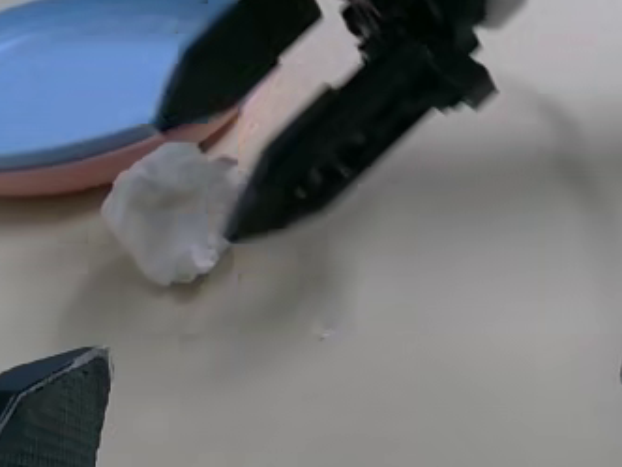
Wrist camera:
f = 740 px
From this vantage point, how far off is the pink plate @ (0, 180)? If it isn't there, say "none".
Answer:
0.313 metres
